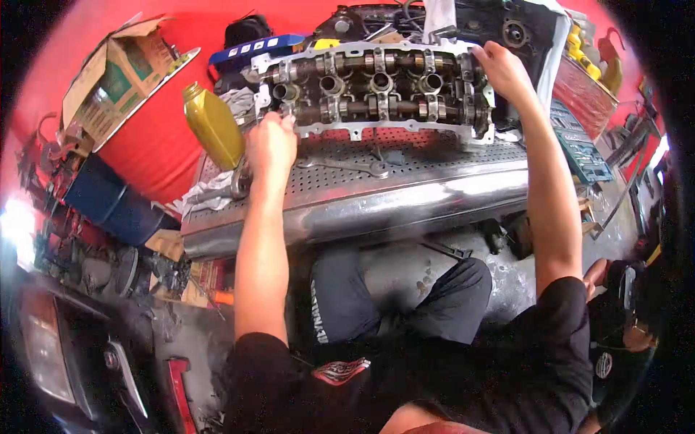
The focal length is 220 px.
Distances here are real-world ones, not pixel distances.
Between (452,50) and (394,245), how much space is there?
762 mm

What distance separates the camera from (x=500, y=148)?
0.41 meters

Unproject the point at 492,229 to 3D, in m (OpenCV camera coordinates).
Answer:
(0.723, 0.024, 0.859)

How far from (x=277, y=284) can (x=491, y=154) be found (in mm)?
516

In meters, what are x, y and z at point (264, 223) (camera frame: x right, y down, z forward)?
(-0.105, -0.001, 0.312)

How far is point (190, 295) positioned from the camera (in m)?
0.79

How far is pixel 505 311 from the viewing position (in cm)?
71.9

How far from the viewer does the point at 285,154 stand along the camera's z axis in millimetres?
310

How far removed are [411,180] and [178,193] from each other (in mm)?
757

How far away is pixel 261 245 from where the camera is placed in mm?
311

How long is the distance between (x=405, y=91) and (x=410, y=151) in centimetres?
13.4

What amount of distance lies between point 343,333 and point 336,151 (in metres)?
0.44

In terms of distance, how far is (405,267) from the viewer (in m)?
0.93

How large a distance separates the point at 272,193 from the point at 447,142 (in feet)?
1.32

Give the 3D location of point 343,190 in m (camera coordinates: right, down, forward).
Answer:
(0.010, -0.063, 0.405)

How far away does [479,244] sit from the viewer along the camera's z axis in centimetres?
89.0

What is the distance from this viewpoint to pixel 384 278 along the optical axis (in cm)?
93.3

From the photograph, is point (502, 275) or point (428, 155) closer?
point (428, 155)

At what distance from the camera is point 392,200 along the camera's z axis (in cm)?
39.7
